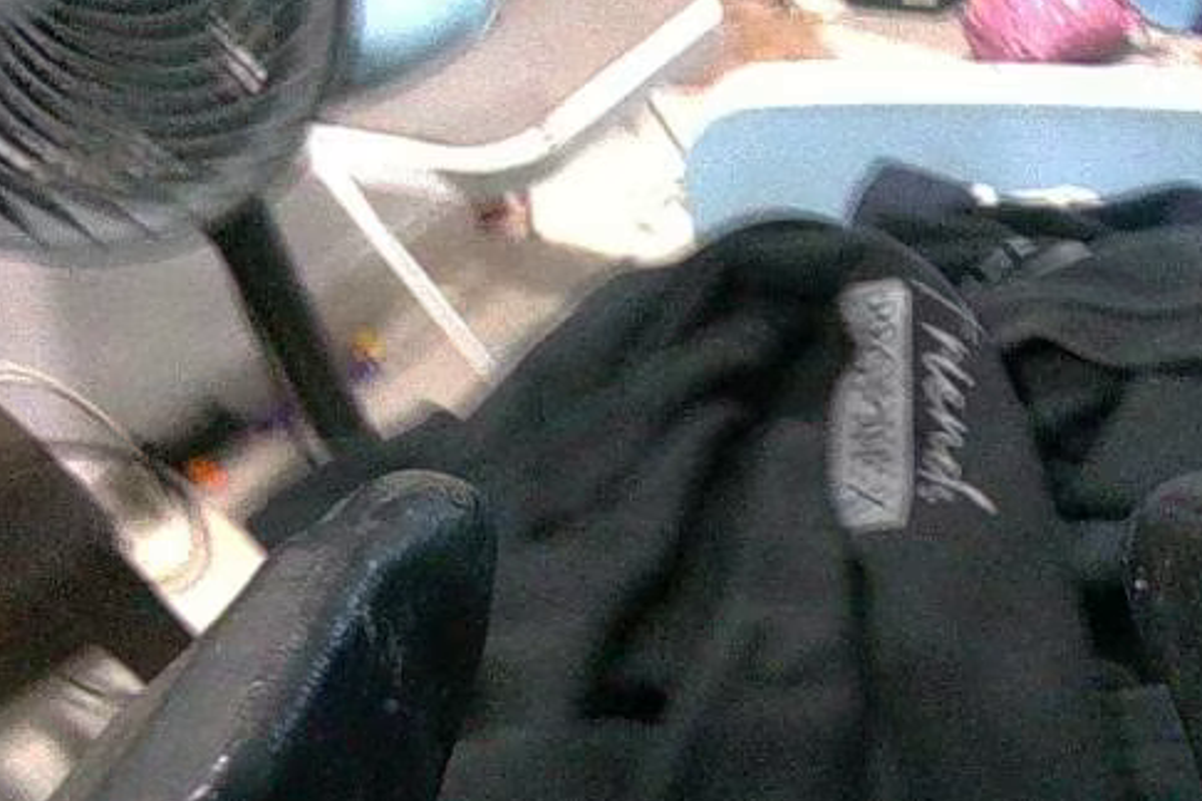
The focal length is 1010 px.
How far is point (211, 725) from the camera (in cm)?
6.0
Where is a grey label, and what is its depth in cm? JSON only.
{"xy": [905, 398], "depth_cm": 21.4}
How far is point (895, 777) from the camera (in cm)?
16.8
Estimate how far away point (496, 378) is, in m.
0.26
